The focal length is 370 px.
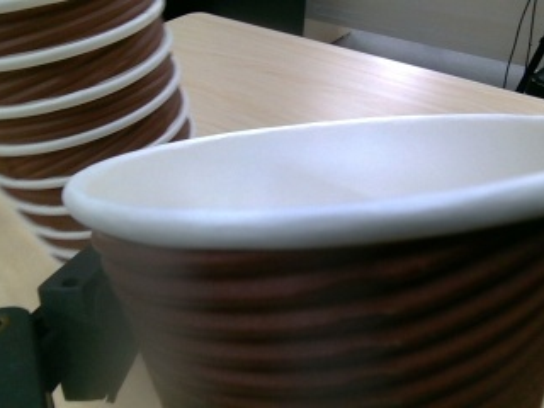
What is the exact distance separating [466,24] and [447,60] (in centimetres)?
16.0

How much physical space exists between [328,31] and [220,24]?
1599 millimetres

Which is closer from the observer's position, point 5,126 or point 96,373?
point 96,373

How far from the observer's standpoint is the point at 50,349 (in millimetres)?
66

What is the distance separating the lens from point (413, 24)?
151.5 centimetres

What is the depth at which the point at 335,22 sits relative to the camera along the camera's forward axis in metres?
1.764

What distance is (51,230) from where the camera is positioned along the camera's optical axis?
0.498ft

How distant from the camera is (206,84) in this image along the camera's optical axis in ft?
1.433

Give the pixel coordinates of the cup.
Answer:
(354, 281)

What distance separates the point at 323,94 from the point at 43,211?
32.0 centimetres

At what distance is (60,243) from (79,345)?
0.105m

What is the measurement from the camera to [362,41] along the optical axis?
71.28 inches

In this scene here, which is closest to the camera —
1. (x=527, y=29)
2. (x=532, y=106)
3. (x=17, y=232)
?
(x=17, y=232)

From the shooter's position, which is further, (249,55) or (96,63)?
(249,55)

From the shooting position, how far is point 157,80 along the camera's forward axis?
139mm

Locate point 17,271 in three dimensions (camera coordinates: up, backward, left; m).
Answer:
(-0.046, -0.257, 0.172)

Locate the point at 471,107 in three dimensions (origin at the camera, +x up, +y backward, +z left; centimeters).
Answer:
(9.8, -36.5, -20.3)

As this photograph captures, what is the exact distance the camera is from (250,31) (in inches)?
21.75
